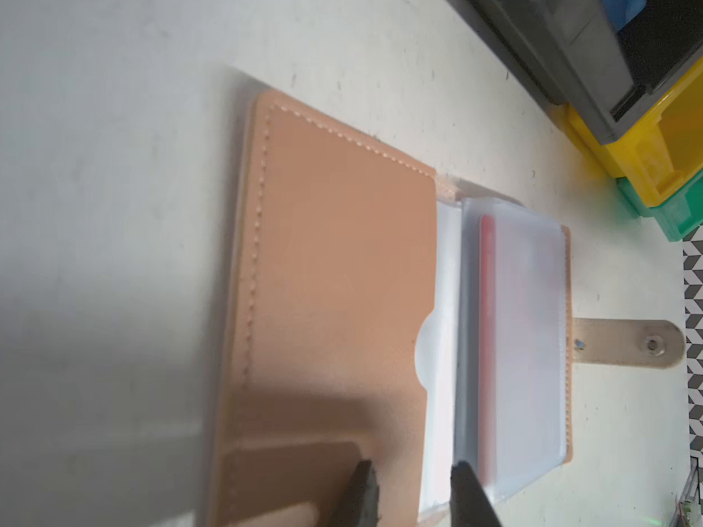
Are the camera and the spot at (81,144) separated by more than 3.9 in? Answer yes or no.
no
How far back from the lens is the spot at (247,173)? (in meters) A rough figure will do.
Looks like 0.08 m.
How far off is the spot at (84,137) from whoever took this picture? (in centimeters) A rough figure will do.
Depth: 7 cm.
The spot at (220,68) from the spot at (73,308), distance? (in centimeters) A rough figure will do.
The distance is about 5 cm.
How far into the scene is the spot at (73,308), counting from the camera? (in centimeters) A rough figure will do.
About 7 cm from the camera.
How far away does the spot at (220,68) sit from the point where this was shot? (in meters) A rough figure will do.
0.08 m.
